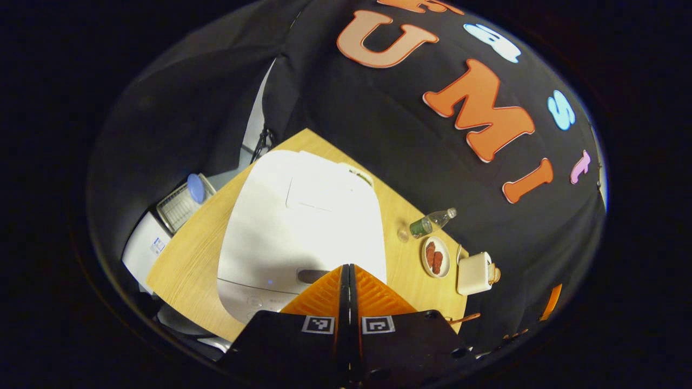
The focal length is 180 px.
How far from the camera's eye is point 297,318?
0.204ft

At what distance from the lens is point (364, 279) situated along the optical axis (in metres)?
0.118

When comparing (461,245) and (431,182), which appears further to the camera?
(461,245)

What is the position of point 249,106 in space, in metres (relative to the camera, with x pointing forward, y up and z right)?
(0.693, 0.549, -0.512)

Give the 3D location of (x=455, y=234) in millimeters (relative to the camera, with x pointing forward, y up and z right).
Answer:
(758, -221, 574)

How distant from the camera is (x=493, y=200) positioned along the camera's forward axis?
1.767 ft

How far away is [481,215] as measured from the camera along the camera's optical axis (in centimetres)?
60.8

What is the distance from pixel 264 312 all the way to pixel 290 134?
3.378 feet

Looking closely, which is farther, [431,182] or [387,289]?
[431,182]

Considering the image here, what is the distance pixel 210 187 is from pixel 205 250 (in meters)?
0.815

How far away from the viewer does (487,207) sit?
22.39 inches

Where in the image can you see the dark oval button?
(314, 276)

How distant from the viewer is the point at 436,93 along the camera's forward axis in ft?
1.355

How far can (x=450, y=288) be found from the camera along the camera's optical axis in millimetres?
581

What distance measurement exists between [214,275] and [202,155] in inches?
29.80

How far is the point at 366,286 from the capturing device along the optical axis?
0.108m

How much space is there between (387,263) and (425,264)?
0.182 m

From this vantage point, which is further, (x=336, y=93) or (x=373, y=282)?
(x=336, y=93)

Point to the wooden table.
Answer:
[187, 264]

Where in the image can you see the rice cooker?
(303, 227)
